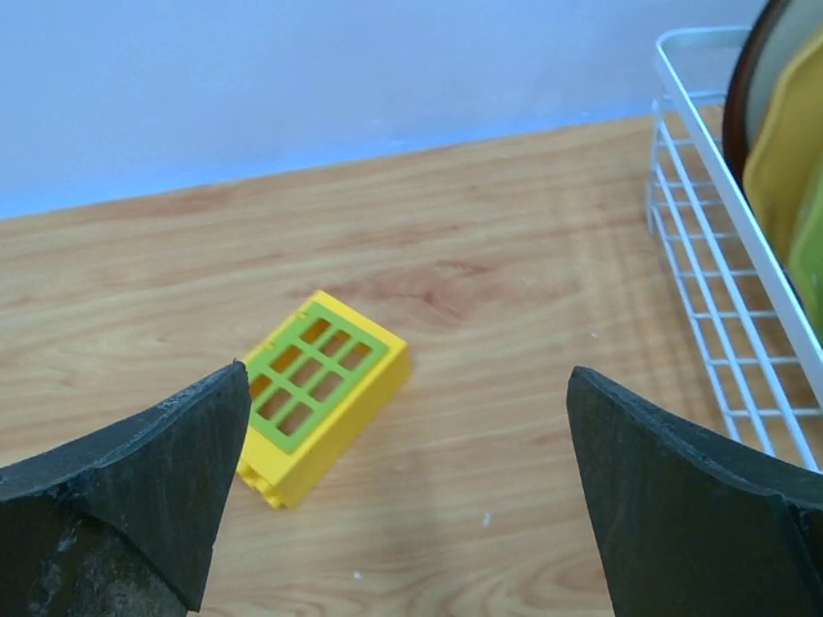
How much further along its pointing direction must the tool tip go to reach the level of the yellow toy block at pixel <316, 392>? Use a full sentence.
Measured along the approach axis, the fingertips are short of the yellow toy block at pixel <316, 392> by 6.2 centimeters.
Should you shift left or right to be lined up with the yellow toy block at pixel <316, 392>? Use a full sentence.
Compared with the jaws, the yellow toy block at pixel <316, 392> is off to the left.
